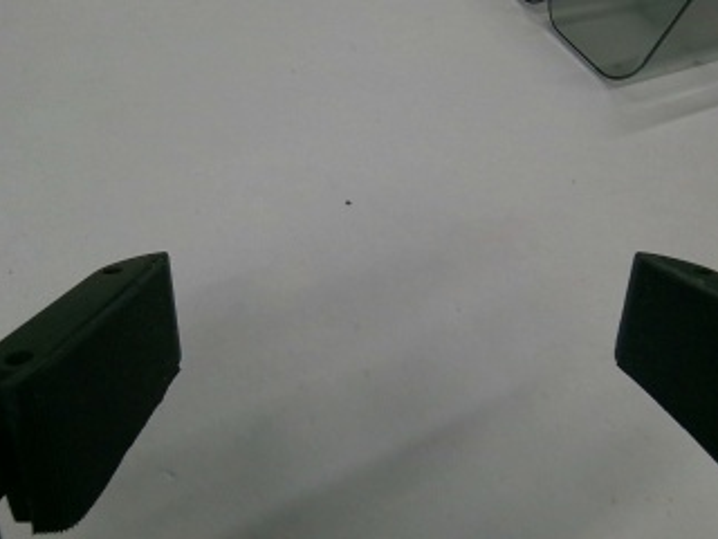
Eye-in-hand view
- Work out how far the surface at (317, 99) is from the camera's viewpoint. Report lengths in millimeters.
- 183 millimeters
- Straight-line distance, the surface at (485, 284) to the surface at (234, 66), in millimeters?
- 125 millimeters
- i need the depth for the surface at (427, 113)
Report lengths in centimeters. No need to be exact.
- 19 centimeters
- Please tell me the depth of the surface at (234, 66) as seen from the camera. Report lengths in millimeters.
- 186 millimeters
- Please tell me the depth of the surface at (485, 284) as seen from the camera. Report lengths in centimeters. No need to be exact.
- 15 centimeters
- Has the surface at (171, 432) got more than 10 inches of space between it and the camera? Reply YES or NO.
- NO
